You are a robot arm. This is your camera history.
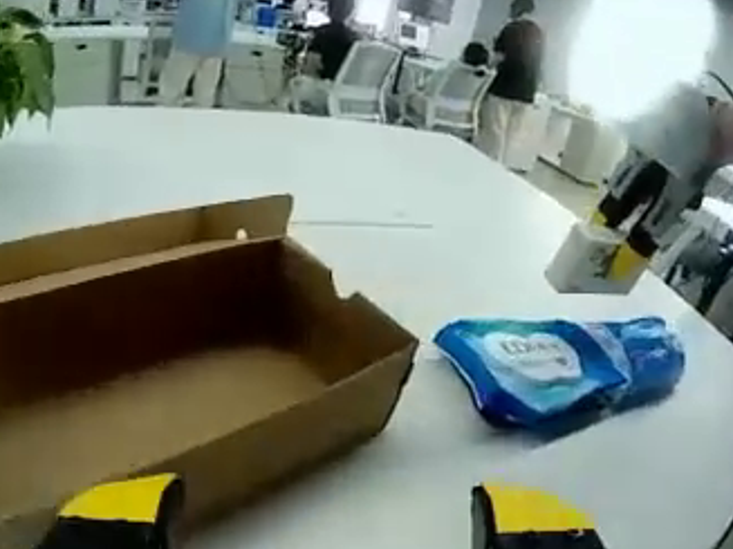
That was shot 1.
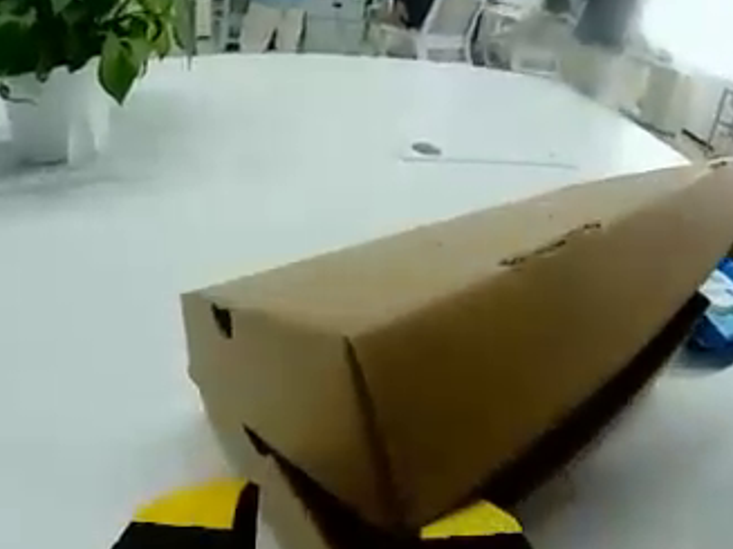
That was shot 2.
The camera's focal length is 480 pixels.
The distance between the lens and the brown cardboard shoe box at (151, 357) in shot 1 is 345 millimeters.
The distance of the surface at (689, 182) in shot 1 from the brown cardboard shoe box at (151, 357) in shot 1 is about 472 millimeters.
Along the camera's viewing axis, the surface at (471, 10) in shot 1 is 5318 millimeters out.
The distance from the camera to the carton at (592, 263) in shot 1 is 404 millimeters.
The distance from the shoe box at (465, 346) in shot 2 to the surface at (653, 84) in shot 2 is 4709 millimeters.
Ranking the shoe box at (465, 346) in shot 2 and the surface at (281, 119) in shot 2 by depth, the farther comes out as the surface at (281, 119) in shot 2.
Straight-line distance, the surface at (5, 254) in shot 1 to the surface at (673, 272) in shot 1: 2824 millimeters.
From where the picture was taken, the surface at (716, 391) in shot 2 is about 318 millimeters away.
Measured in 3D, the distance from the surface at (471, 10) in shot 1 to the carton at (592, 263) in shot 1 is 6083 millimeters.
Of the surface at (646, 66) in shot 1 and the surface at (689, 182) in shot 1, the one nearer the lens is the surface at (689, 182) in shot 1.
